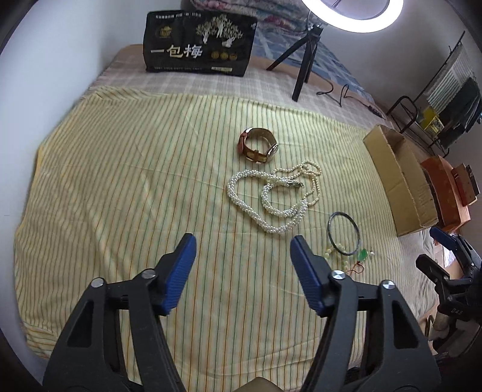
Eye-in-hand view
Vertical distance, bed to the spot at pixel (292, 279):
0.0 cm
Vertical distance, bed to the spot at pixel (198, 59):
3.0 cm
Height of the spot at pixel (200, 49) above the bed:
5.1 cm
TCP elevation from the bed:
7.5 cm
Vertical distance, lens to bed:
20.3 cm
